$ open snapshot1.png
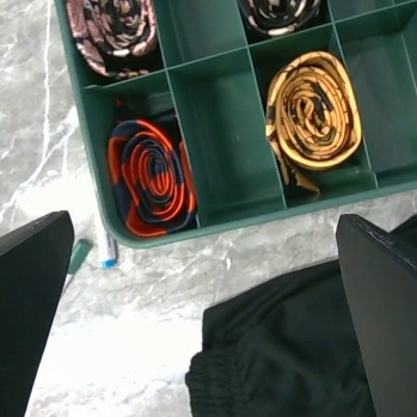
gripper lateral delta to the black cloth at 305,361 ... right: 7 centimeters
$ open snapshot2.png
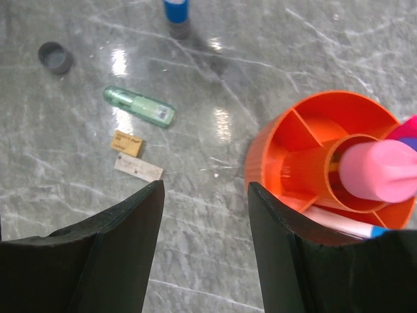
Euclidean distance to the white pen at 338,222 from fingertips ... 15 centimeters
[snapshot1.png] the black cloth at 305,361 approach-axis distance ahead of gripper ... 3 centimeters
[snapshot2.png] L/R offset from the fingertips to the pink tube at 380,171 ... right: 11 centimeters
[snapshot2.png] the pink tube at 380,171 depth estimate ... 16 centimeters
